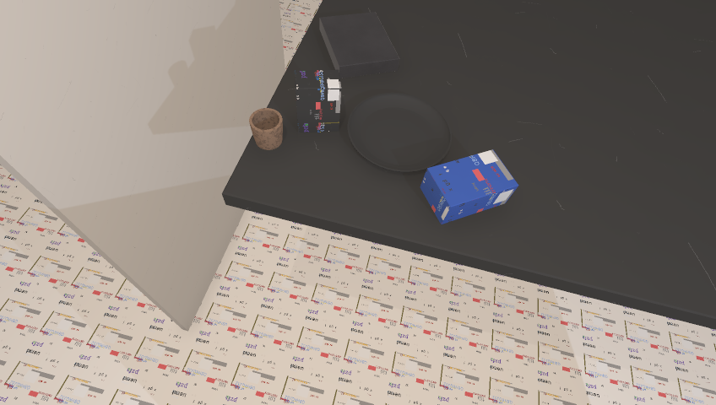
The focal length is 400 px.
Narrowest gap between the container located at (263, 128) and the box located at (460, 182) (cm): 19.4 centimeters
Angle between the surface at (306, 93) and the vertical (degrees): 1°
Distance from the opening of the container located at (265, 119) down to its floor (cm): 3.7 centimeters
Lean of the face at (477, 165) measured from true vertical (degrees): 90°
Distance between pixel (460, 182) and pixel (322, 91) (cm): 20.4 centimeters
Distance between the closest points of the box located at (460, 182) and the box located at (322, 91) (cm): 14.1 centimeters
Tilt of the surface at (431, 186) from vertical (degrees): 0°
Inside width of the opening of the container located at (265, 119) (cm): 3.4 centimeters
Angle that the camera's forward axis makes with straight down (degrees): 33°
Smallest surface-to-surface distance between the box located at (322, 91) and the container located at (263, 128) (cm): 2.1 centimeters
